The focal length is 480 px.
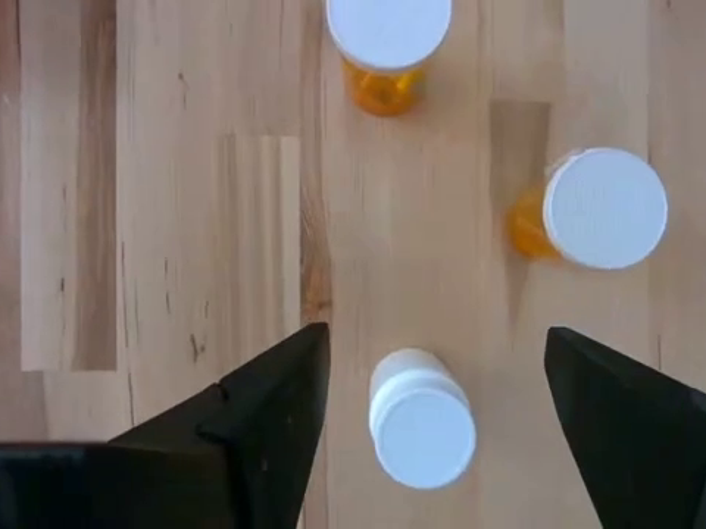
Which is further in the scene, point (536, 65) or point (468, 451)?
point (536, 65)

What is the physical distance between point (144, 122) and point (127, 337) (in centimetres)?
10.3

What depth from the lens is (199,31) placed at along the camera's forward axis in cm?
23.9

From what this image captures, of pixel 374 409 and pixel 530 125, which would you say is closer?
pixel 374 409

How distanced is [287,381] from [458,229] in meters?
0.170

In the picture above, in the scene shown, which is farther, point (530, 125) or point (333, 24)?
point (530, 125)

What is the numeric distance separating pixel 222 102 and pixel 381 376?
15.1cm

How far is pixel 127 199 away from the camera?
0.786ft

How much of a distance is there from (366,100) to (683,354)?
0.203 metres

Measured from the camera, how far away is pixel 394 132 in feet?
0.767

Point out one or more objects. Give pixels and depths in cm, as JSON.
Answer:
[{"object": "all-white bottle", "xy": [424, 423], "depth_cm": 16.3}]

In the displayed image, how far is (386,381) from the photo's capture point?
0.188m

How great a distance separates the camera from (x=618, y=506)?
7.5 cm

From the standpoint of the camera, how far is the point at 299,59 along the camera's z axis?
236mm

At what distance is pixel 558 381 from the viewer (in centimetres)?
9.7

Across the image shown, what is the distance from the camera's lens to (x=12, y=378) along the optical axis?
241 millimetres

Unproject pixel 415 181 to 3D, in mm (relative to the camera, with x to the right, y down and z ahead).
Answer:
(31, -41, 233)

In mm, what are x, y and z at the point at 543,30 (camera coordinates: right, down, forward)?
(96, -118, 231)
